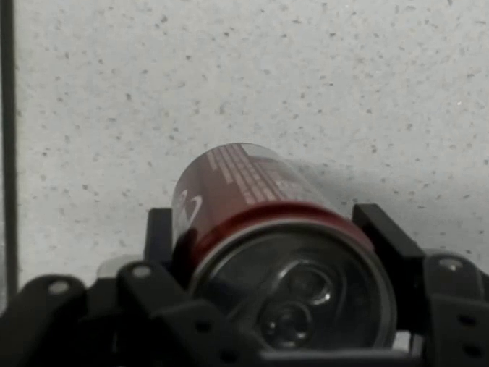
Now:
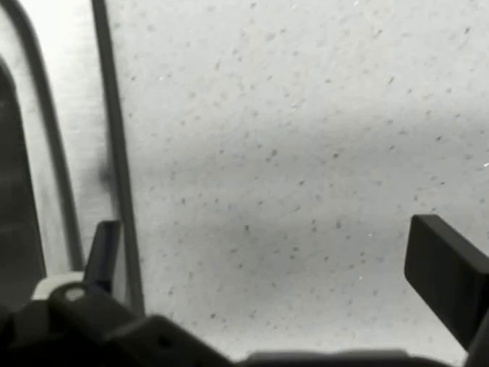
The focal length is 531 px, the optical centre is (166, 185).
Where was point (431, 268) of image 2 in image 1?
on the gripper
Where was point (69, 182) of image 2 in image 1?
out of view
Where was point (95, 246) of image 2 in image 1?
on the gripper
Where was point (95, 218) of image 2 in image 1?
out of view
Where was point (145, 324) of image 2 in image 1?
on the gripper
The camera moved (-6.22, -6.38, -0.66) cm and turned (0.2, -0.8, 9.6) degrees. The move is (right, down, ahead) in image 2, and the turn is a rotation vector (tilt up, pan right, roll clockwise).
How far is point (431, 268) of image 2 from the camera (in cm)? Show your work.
Same point in image 1: it moves with the camera, so can't triangulate
Depth by eye ≈ 14.7 cm
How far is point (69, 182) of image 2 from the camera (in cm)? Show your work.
Same point in image 1: out of view, so can't triangulate
Depth by eye ≈ 25.1 cm
